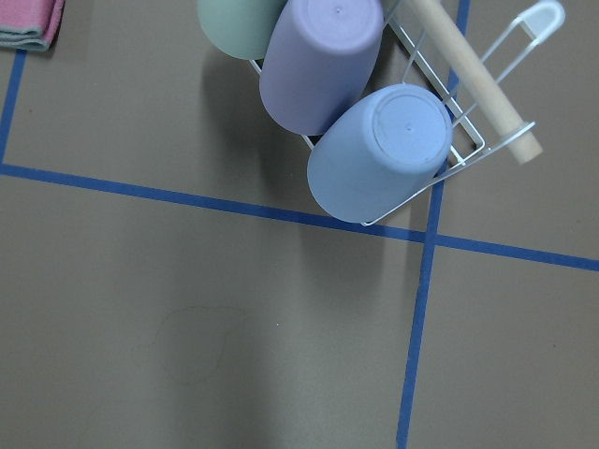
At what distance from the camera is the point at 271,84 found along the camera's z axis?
29.5 cm

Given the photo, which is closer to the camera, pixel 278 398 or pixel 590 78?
pixel 278 398

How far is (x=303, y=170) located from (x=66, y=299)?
0.242 metres

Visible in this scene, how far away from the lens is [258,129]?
398 mm

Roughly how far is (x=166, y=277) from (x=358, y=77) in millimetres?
242

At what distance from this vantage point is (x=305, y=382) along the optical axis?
1.264 ft

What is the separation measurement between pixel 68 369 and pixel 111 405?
5.0 centimetres

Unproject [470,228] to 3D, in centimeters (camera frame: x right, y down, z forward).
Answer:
(15.7, 0.5, 39.8)

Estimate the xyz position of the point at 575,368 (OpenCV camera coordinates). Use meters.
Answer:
(0.251, 0.132, 0.392)

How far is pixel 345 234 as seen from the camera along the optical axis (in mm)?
394

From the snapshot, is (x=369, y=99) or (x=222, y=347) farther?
(x=222, y=347)

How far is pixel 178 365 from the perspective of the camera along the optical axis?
0.383 m

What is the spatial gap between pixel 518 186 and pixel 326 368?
0.243m

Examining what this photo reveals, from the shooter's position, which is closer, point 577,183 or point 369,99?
point 369,99

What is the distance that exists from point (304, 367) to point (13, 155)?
0.326 meters

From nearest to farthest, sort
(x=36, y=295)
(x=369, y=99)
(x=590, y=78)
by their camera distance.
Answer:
(x=369, y=99), (x=36, y=295), (x=590, y=78)

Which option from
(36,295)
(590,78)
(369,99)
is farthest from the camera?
(590,78)

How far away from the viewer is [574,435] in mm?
389

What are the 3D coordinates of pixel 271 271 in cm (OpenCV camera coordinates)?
(-2.5, 4.4, 39.0)

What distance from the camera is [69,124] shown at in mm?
394

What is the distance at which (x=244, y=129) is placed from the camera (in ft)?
1.305

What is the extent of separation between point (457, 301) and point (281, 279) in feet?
0.530

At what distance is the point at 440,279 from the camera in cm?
39.4
